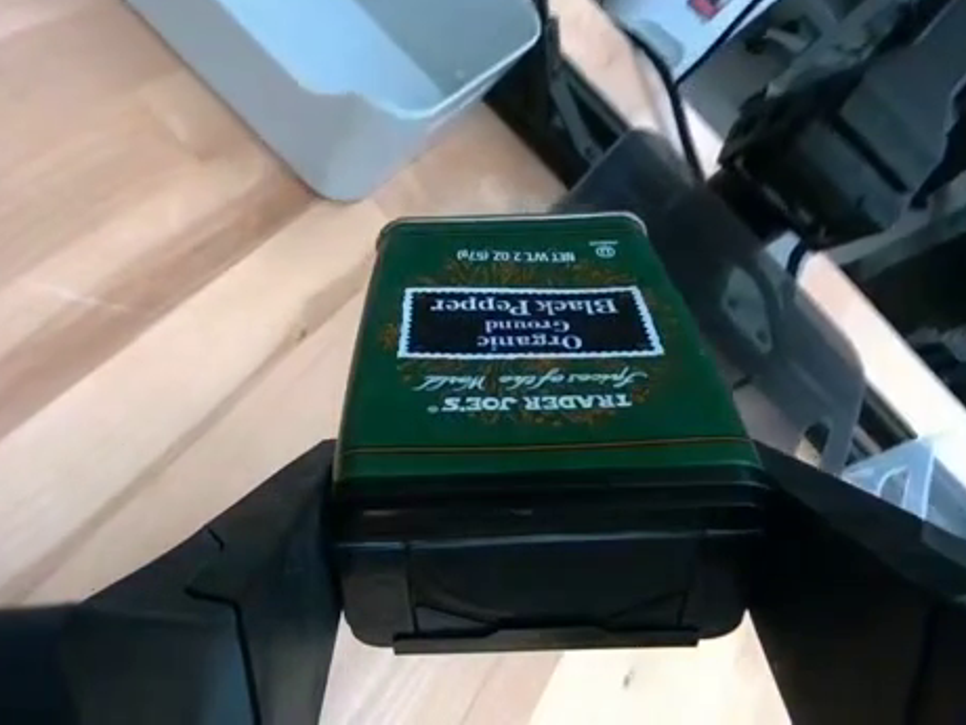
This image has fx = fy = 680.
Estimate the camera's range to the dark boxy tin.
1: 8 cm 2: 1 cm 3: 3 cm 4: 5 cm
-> 1
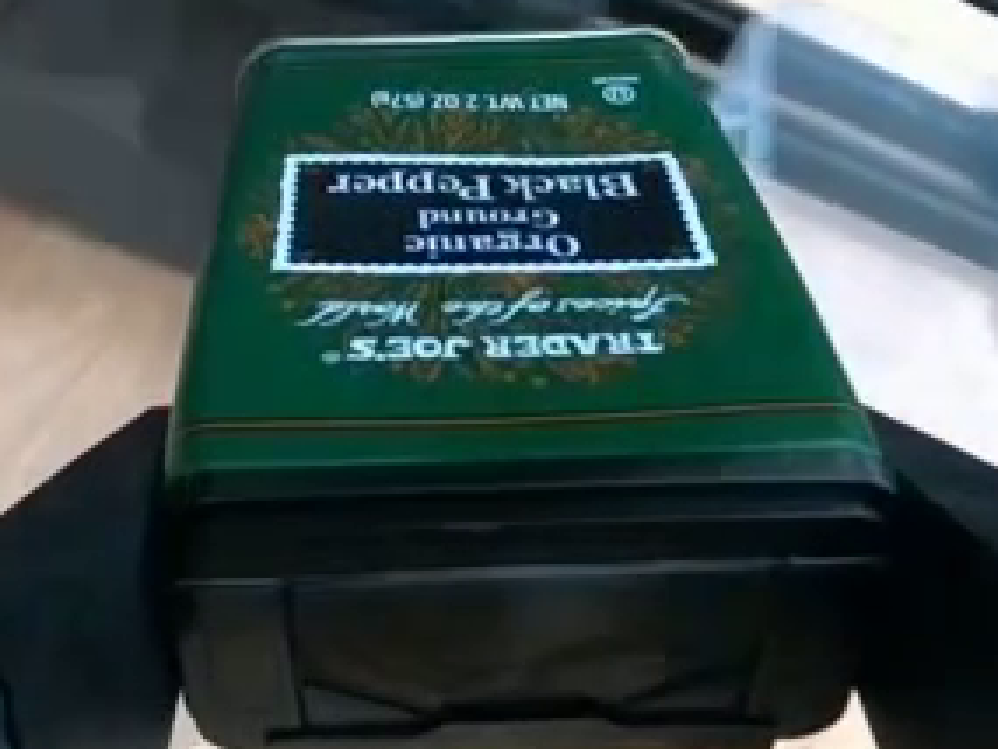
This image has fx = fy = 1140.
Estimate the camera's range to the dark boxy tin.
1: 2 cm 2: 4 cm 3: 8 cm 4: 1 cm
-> 3
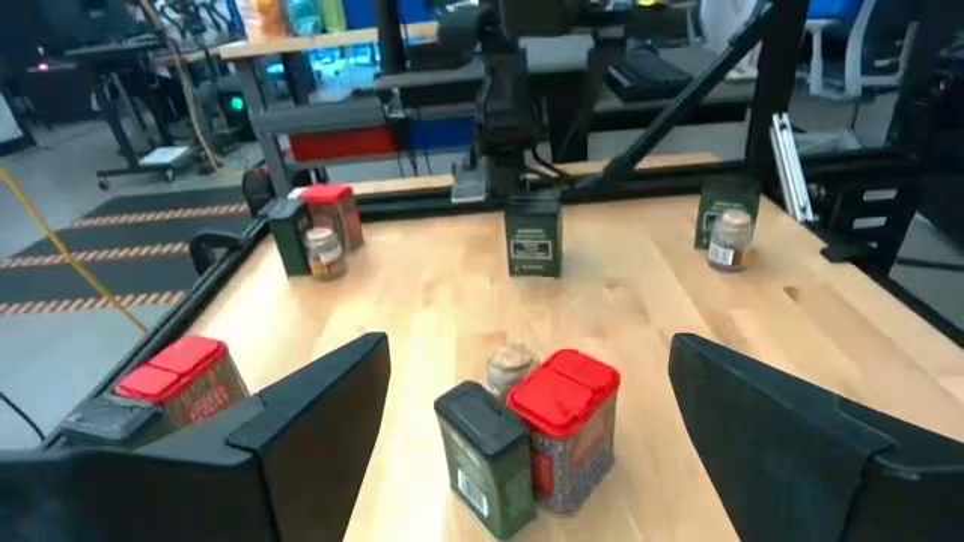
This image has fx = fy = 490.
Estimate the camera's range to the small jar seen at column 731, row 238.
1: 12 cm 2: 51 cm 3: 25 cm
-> 2
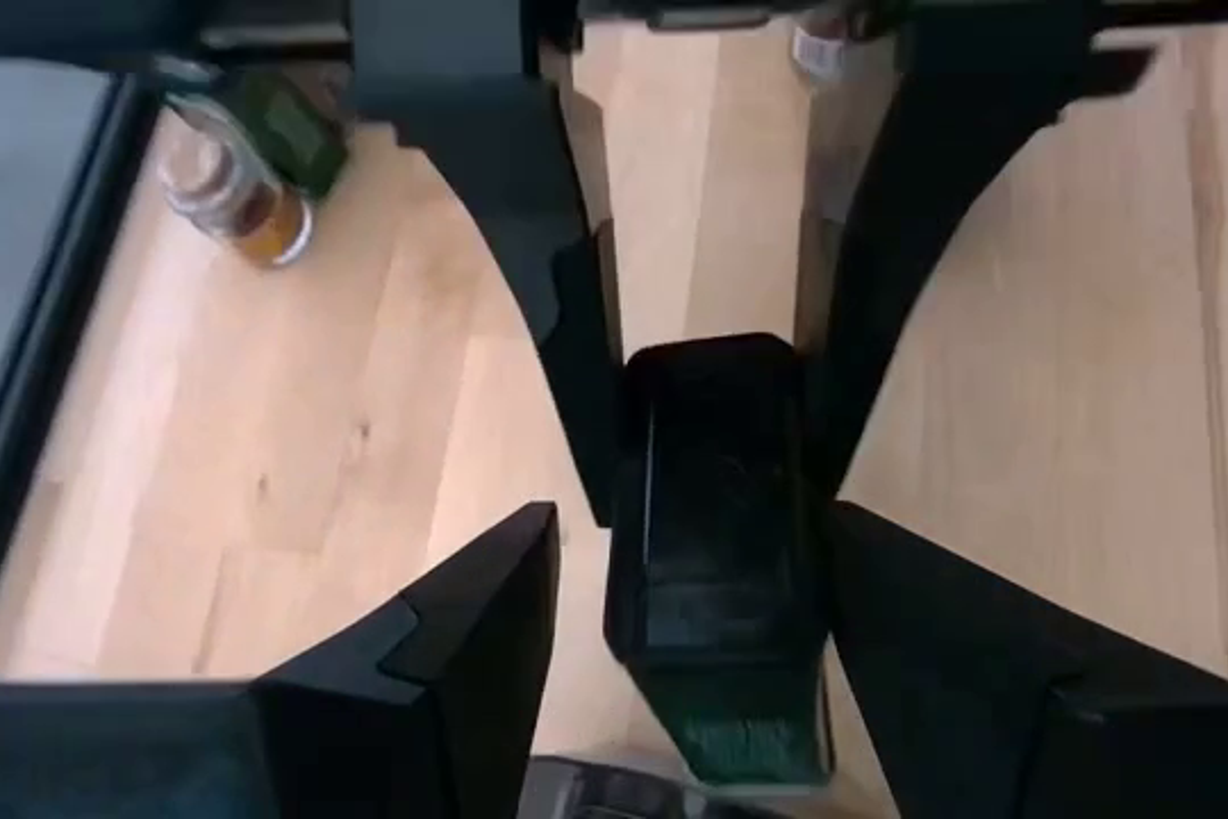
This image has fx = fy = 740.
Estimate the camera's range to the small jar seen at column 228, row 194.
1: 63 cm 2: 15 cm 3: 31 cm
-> 3
